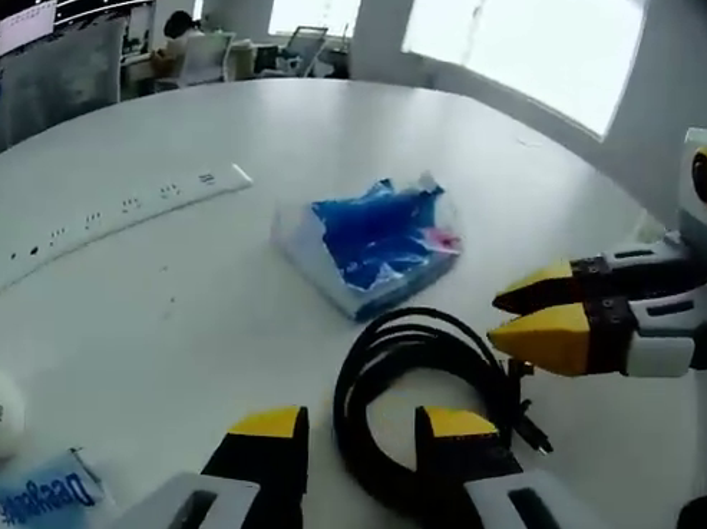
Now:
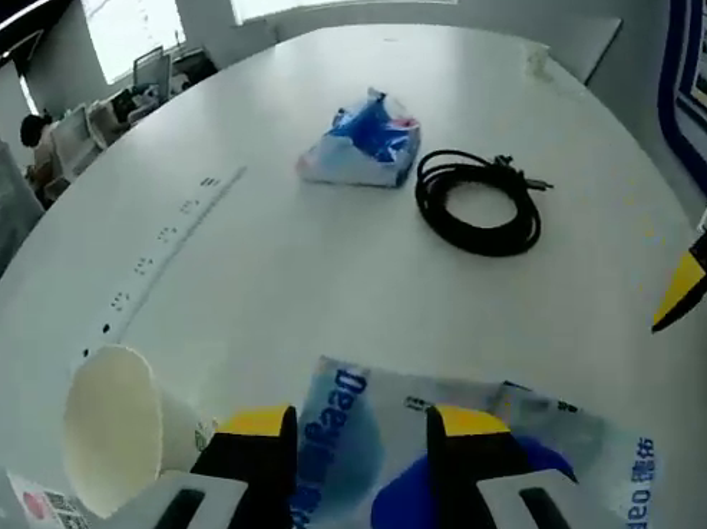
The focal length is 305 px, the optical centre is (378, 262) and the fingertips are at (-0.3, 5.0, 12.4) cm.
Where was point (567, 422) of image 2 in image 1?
out of view
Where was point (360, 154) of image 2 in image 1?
[328, 254]
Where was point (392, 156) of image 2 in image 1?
[375, 279]
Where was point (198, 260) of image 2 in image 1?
[124, 252]
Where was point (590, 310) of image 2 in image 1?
out of view
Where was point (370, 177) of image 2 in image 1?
[334, 288]
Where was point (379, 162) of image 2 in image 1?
[343, 279]
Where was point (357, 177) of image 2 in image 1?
[322, 277]
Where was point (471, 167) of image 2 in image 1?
[466, 350]
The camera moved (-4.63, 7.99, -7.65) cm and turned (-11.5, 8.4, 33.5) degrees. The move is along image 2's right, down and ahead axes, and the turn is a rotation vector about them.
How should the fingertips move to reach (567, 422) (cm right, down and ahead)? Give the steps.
Match in image 1: out of view, so can't triangulate
Estimated depth ≈ 13.2 cm
Right of the camera ≈ 10.8 cm
Down from the camera ≈ 9.1 cm
Offset = (right, down, depth) − fingertips = (10.8, 9.1, 13.2) − (-0.3, 5.0, 12.4) = (11.1, 4.1, 0.8) cm
Between the fingers? no
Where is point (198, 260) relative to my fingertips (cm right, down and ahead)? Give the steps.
Match in image 1: (124, 252)
Lens distortion: too large to triangulate
Estimated depth ≈ 24.9 cm
Right of the camera ≈ -16.8 cm
Down from the camera ≈ -0.3 cm
Offset = (right, down, depth) − fingertips = (-16.8, -0.3, 24.9) − (-0.3, 5.0, 12.4) = (-16.5, -5.3, 12.5) cm
Between the fingers? no
